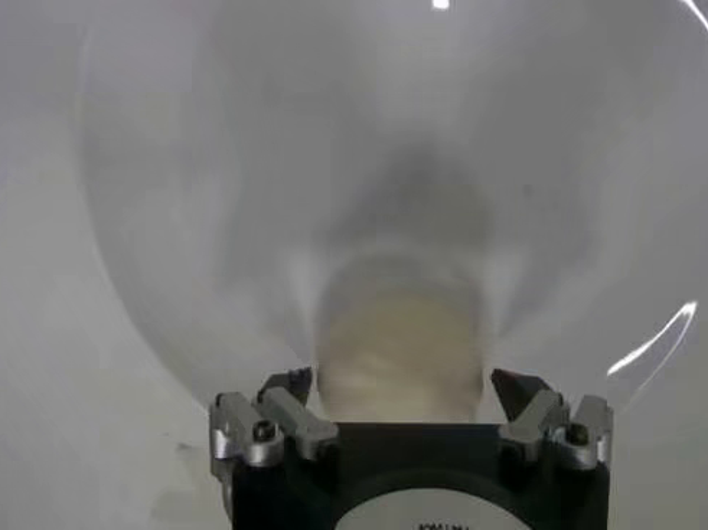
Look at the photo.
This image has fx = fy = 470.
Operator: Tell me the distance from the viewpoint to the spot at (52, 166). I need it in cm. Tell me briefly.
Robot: In this image, the depth of the spot at (52, 166) is roughly 23.4 cm.
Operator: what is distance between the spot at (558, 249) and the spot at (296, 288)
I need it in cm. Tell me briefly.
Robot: Straight-line distance, the spot at (558, 249) to the spot at (296, 288): 14.0 cm.
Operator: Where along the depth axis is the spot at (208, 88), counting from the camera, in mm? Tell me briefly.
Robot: The distance between the lens and the spot at (208, 88) is 223 mm.
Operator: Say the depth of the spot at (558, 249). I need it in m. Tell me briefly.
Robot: In camera coordinates, the spot at (558, 249) has a depth of 0.246 m.
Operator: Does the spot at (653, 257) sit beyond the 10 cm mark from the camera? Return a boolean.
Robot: true
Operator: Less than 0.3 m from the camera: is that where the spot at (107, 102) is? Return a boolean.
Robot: true
